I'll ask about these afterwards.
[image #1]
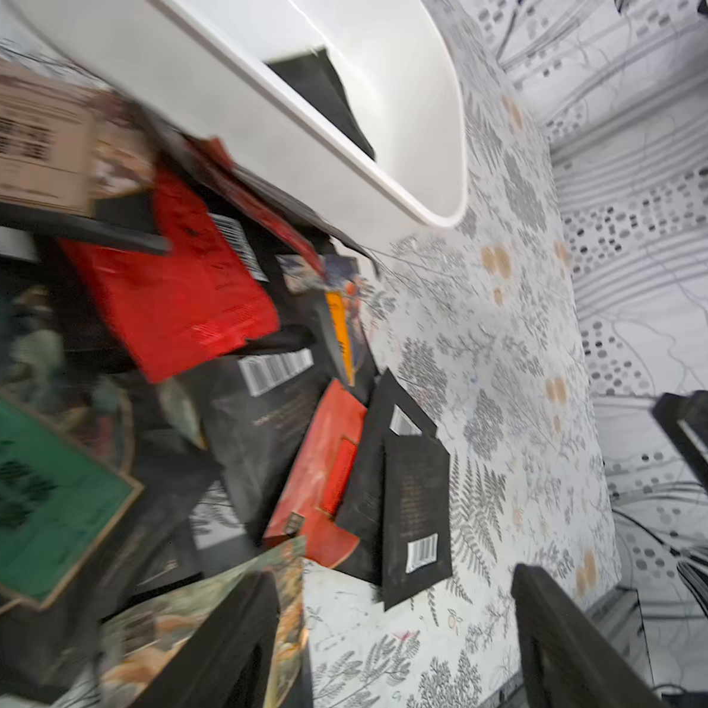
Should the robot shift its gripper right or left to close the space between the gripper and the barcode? left
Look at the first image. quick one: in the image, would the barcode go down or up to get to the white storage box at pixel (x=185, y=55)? up
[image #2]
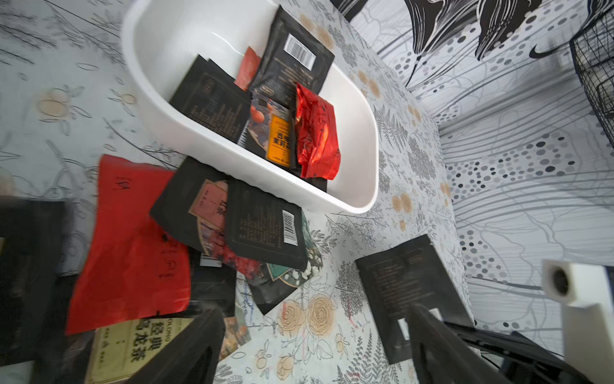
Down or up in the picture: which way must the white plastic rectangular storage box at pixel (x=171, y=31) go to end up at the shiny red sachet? down
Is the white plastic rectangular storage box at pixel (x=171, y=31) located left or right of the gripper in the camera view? left
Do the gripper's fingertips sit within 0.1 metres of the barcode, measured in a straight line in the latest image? Nope
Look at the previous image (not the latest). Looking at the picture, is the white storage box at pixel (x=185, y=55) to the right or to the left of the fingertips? left
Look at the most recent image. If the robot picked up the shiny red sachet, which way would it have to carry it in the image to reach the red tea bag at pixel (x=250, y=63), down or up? up
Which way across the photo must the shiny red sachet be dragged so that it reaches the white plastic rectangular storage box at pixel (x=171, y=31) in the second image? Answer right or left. left
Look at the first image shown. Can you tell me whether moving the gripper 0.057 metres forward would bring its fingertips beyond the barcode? Nope
